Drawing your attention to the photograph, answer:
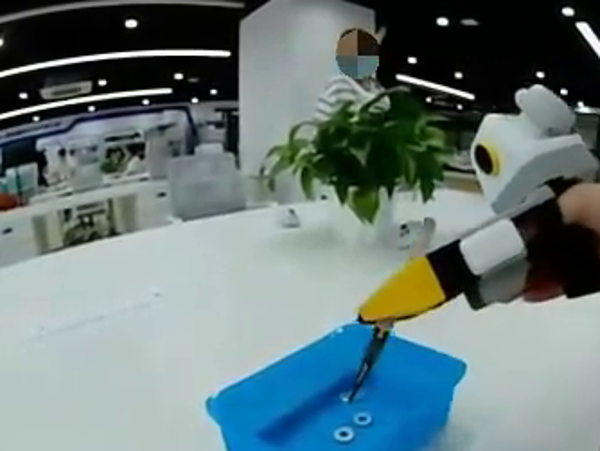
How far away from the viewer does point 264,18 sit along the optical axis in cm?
305.0

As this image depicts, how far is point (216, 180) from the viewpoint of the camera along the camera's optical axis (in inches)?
96.72

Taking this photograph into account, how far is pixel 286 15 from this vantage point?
2.789 meters

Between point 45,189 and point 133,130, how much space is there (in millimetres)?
1483

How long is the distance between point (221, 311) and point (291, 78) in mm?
2665

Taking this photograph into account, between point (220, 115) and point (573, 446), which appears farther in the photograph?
point (220, 115)

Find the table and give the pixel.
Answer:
(4, 381)

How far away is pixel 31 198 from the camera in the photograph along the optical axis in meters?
4.007

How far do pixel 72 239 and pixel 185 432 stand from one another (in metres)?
4.515

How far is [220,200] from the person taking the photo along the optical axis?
242.9 centimetres

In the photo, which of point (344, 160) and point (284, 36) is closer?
point (344, 160)

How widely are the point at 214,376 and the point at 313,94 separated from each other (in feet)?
9.383

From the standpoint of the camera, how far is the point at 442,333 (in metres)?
0.422

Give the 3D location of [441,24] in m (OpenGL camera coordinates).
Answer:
(1.461, 2.287, -3.563)

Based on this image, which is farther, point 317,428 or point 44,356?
point 44,356

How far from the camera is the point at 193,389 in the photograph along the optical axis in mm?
336

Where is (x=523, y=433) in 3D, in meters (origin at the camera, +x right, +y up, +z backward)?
(0.185, -0.167, -0.239)

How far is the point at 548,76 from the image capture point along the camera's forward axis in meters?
3.934
